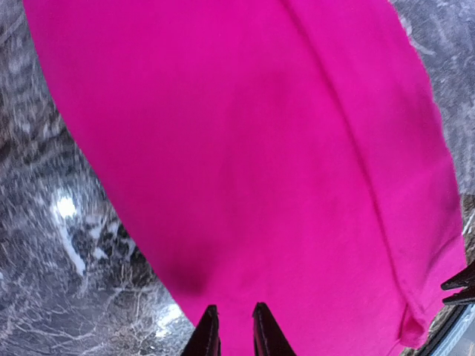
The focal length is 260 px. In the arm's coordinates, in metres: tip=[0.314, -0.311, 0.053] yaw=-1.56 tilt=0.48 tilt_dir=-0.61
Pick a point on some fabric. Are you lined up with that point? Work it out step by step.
Fabric: at (260, 137)
Where the gripper would land: (218, 281)
Offset right in the image ≈ 0.023 m
Offset up in the image ≈ 0.073 m
Image right, in the arm's axes = (cos(yaw), sin(yaw)) = (cos(-1.56), sin(-1.56)) = (0.011, -1.000)
Image up, in the arm's axes = (-sin(yaw), cos(yaw)) = (1.000, 0.011)
Move = offset right * image right + offset up * image up = 0.023 * (0.011, -1.000) + 0.073 * (1.000, 0.011) = (0.073, -0.022) m
Goal = tip + move = (0.314, -0.311) + (0.073, -0.022) = (0.387, -0.333) m
Distance to move = sqrt(0.073^2 + (-0.022)^2) = 0.076 m
Lined up (within 0.02 m)? 0.076 >= 0.02, so no
